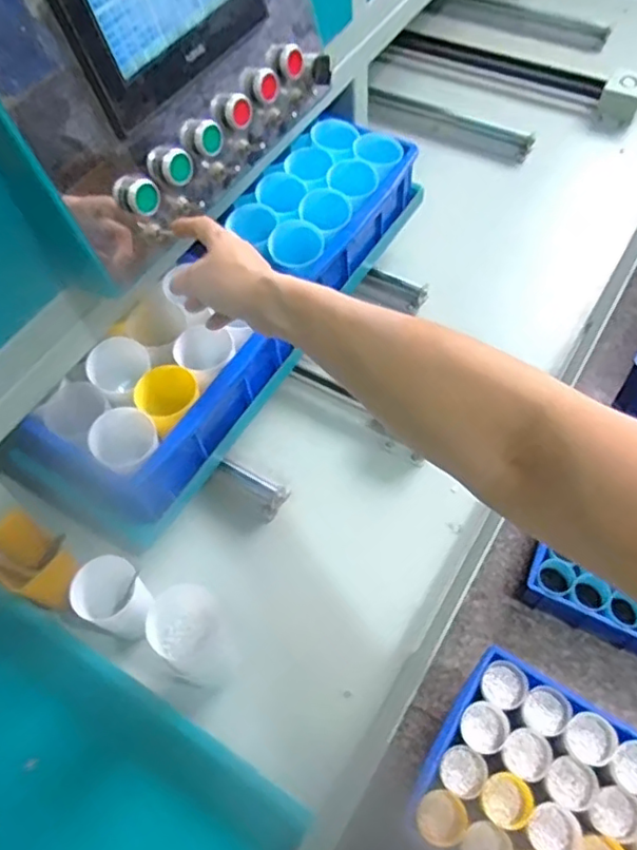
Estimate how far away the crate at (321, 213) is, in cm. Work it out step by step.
Edges: (389, 135), (277, 270)
Physical span ≈ 22.5 cm
Apparent span = sqrt((389 - 277)^2 + (270 - 135)^2) = 175 px
Focal length ≈ 650 px
Distance from the camera = focal length * physical span / apparent span = 650 * 22.5 / 175 = 83.6 cm
